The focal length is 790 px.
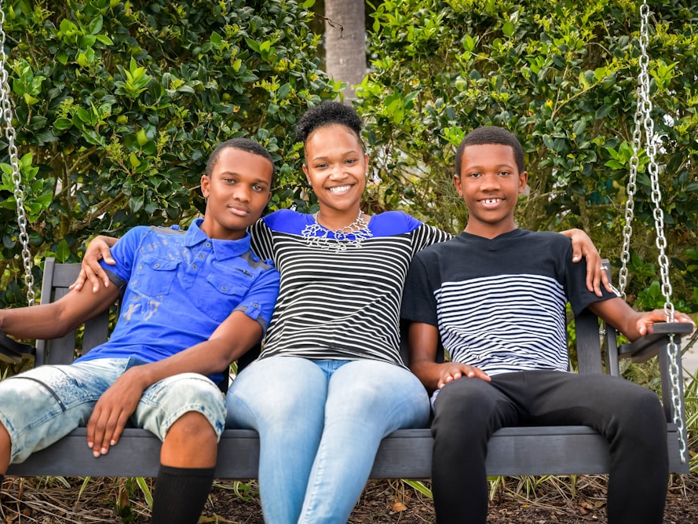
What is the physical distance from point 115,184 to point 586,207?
7.84 ft

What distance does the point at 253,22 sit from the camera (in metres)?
3.62

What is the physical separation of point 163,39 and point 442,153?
55.9 inches

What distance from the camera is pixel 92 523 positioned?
11.8 feet

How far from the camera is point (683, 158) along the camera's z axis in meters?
3.63

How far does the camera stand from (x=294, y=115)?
369 centimetres

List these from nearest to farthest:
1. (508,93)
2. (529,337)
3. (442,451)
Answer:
(442,451) → (529,337) → (508,93)

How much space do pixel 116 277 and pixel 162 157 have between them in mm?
618

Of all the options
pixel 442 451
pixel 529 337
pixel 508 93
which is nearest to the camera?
pixel 442 451

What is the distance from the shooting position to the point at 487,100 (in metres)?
3.67

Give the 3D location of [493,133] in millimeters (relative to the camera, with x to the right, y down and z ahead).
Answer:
(574, -512, 3150)

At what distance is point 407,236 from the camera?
123 inches

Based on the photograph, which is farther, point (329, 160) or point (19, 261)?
point (19, 261)

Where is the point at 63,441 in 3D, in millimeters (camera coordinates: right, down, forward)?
(-851, 533, 2374)

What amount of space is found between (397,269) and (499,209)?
0.46m

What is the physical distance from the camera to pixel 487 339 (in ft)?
9.42

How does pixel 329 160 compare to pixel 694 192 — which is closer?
pixel 329 160

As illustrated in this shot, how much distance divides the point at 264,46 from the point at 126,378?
1756 mm

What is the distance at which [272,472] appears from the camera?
90.1 inches

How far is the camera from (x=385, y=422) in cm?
239

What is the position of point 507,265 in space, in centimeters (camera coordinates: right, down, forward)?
(60, 1, 297)

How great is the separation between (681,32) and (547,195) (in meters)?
0.97

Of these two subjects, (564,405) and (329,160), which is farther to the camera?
(329,160)
